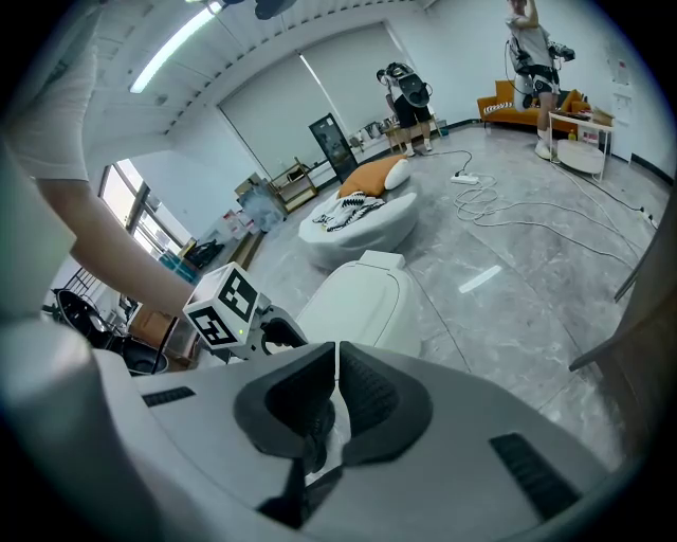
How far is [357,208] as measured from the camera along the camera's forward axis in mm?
899

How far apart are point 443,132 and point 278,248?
3442 millimetres

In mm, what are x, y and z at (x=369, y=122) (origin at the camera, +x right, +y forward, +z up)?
(551, 2403, 2721)

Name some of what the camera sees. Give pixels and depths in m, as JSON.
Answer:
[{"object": "white beanbag seat", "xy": [357, 227], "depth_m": 0.793}, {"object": "bin", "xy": [360, 308], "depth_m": 0.292}]

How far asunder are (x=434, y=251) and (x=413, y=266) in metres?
0.145

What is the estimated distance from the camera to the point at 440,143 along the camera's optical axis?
189.7 cm

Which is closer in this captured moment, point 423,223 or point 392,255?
point 392,255

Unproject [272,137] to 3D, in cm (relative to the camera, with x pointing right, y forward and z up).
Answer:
(-126.9, 238.4, 241.3)

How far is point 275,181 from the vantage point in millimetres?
2719

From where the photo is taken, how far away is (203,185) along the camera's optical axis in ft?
8.303

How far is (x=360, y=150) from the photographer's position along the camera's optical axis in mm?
2565

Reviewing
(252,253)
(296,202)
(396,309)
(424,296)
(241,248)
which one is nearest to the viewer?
(396,309)

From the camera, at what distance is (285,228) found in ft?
7.876

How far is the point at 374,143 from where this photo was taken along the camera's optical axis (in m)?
2.501

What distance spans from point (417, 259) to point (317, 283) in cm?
64.3

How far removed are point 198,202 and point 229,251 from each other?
1.616 meters

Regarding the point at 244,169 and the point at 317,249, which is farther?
the point at 244,169

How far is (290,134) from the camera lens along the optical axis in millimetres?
2411
